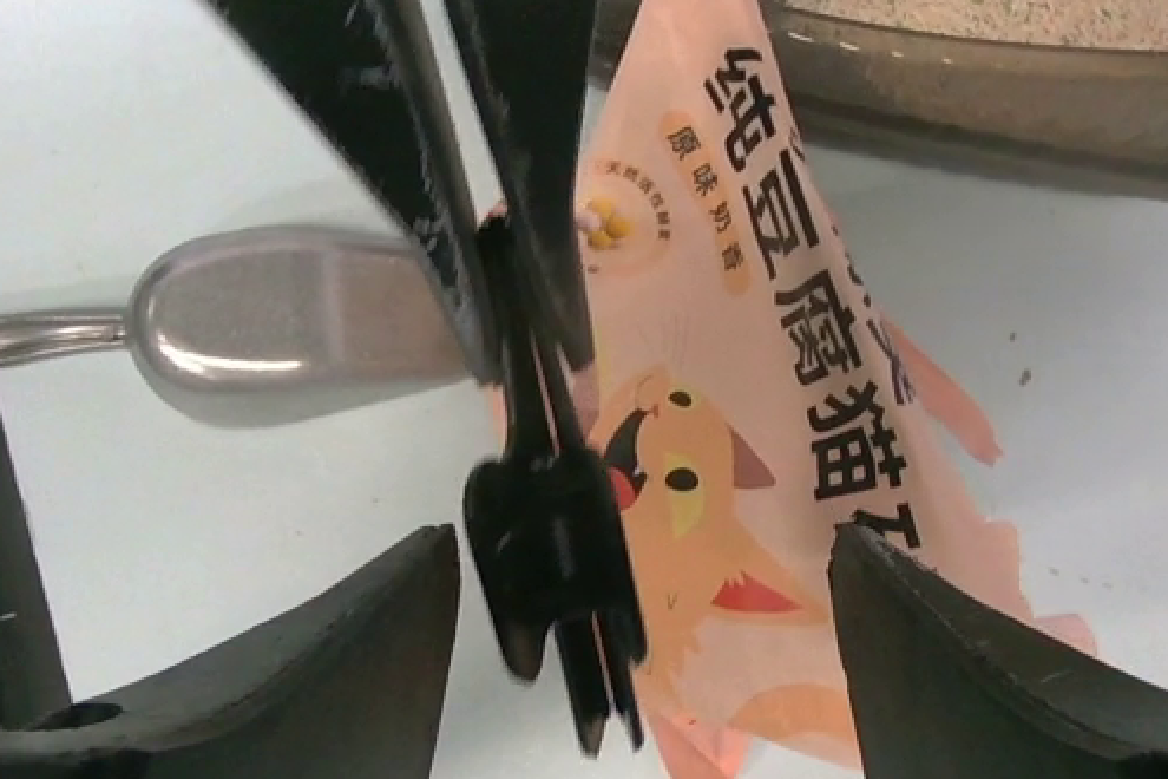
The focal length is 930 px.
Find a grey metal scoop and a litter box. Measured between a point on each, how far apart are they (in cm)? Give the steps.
Grey metal scoop: pixel (265, 326), depth ≈ 35.1 cm
Litter box: pixel (1124, 121), depth ≈ 35.2 cm
Gap in the image plane ≈ 33.9 cm
Depth gap = 35.2 − 35.1 = 0.1 cm
Straight-line distance = √(gap in the image plane² + depth gap²) = √(33.9² + 0.1²) = 33.9 cm
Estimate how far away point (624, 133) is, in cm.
27.0
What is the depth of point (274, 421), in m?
0.38
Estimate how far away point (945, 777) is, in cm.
9.4
